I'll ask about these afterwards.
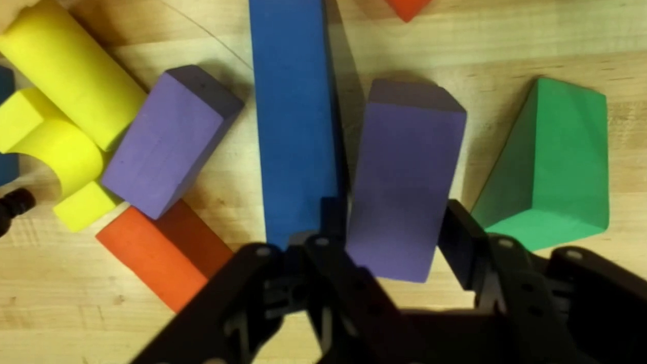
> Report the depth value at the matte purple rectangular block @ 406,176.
~14.5 cm.
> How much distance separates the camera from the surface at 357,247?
~15.8 cm.
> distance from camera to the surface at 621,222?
~22.5 cm.
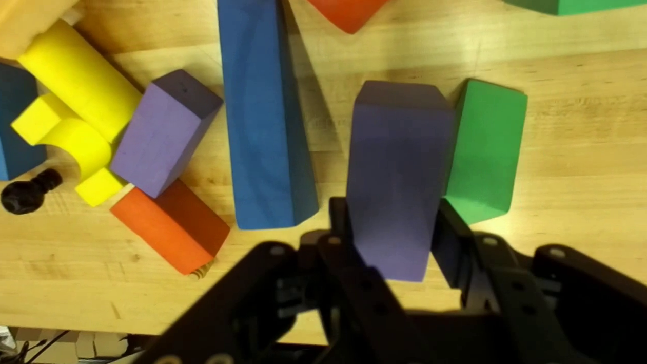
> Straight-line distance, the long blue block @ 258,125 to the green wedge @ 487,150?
~13.1 cm.
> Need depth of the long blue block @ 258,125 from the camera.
~21.8 cm.
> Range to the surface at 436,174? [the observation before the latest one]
~14.3 cm.
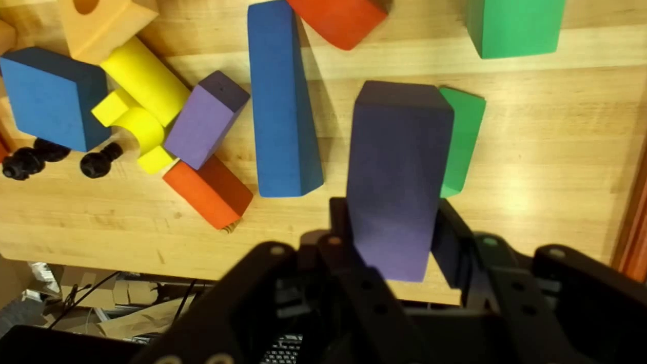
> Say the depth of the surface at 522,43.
~19.6 cm.
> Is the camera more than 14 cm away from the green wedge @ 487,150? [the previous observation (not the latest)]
Yep.
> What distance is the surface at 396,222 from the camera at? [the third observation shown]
~15.2 cm.
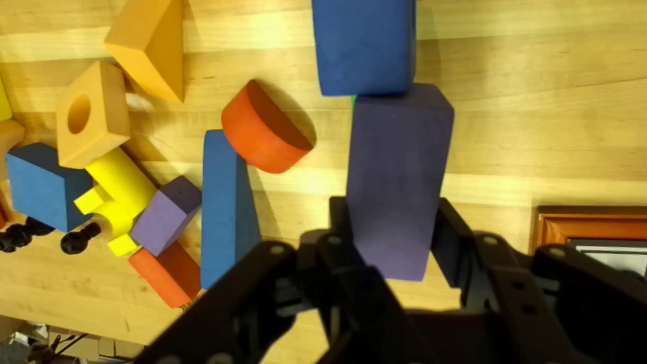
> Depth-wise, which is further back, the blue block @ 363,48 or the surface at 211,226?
The surface at 211,226.
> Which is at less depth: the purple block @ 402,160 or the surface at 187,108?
The purple block @ 402,160.
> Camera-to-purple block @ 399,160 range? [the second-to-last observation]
~14.3 cm.
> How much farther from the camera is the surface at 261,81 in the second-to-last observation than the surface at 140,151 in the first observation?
9.1 cm.
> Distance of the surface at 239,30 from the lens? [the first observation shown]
~20.5 cm.
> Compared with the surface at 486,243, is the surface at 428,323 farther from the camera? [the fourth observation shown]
Nope.
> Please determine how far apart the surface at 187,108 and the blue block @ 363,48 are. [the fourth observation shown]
~25.4 cm.
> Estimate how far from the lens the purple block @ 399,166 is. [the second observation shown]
~14.2 cm.
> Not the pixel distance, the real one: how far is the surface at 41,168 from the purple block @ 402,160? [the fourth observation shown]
~40.4 cm.
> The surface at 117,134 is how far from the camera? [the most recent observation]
~32.1 cm.
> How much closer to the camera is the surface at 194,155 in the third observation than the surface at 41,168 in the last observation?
5.6 cm.
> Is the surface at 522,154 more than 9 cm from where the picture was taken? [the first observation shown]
Yep.
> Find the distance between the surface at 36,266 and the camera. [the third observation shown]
~209.0 cm.
